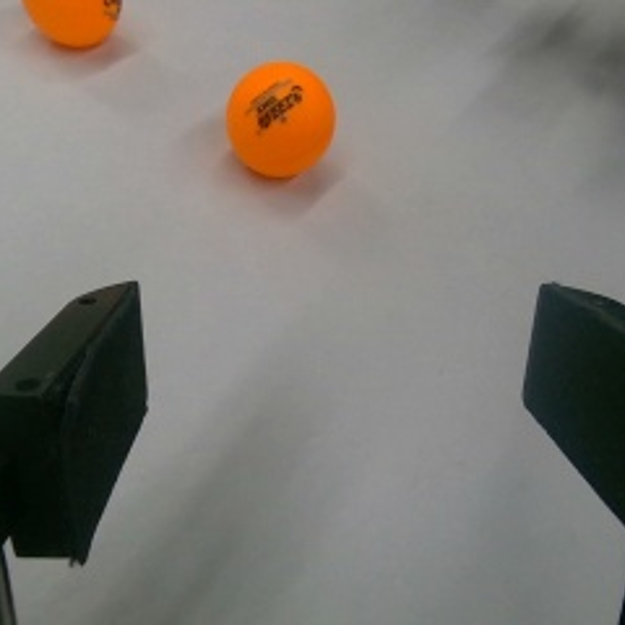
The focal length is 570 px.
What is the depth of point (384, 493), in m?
0.157
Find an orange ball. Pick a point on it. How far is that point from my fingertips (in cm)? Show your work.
Where the fingertips would meet: pixel (329, 322), depth ≈ 11.2 cm
Orange ball: pixel (279, 110), depth ≈ 18.9 cm
Forward = object depth - fingertip depth = 18.9 - 11.2 = 7.7 cm
Right of the fingertips ≈ -0.9 cm
Down from the fingertips ≈ -7.0 cm
Distance = √(forward² + right² + down²) = √(7.7² + (-0.9)² + (-7.0)²) = 10.4 cm
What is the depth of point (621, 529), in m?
0.162
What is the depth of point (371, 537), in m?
0.149
